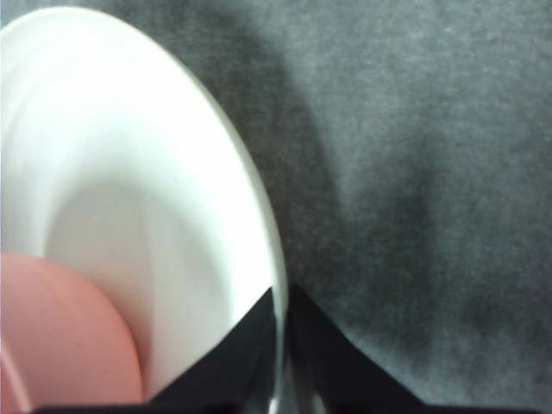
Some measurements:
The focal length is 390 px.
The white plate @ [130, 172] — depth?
Around 154 mm.
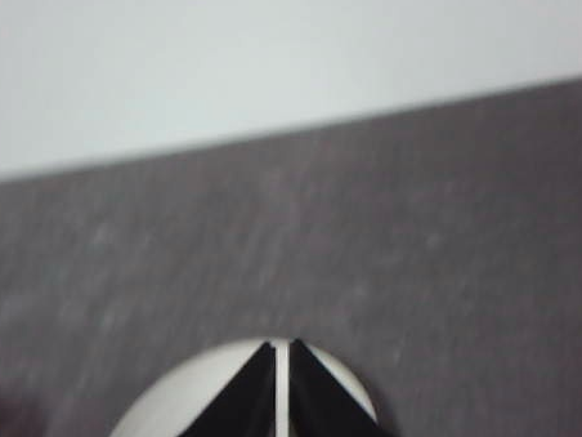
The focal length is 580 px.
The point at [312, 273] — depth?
Around 550 mm.
